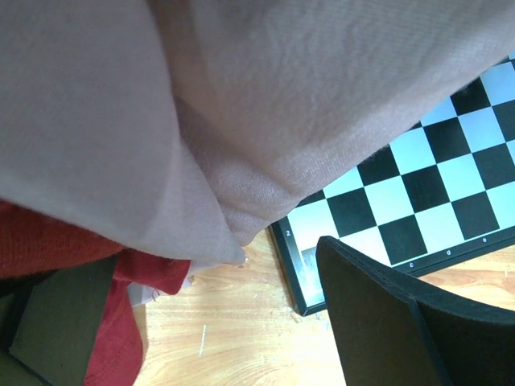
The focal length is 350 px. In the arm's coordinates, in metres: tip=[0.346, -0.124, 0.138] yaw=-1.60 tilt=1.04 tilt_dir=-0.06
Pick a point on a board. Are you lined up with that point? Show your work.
Board: at (444, 199)
Spot straight below the gripper: (208, 246)
Gap right in the image ≈ 0.184 m
Gap up in the image ≈ 0.040 m
Image right, in the arm's axes = (cos(yaw), sin(yaw)) = (cos(-1.60), sin(-1.60)) = (-0.029, -1.000)
Image up, in the arm's axes = (-sin(yaw), cos(yaw)) = (1.000, -0.029)
Move = gap right × image right + gap up × image up = 0.184 × (-0.029, -1.000) + 0.040 × (1.000, -0.029) = (0.035, -0.185) m
Goal = tip + move = (0.346, -0.124) + (0.035, -0.185) = (0.381, -0.309) m
Distance to move = √(0.035² + (-0.185)²) = 0.188 m
Lined up (within 0.02 m)? 0.188 ≥ 0.02, so no
